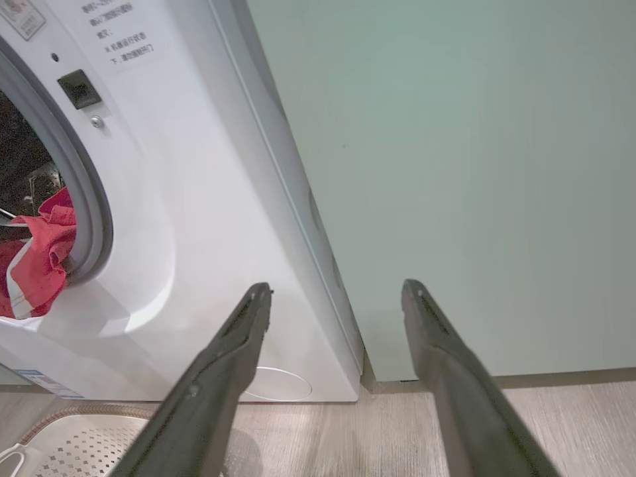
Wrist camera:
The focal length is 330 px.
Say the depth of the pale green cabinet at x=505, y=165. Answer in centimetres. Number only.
20.9

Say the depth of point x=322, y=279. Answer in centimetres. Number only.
32.4

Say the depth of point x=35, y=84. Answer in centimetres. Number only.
23.1

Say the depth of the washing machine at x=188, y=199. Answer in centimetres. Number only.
25.4

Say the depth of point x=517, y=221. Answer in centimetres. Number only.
23.6

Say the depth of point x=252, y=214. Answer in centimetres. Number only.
25.7

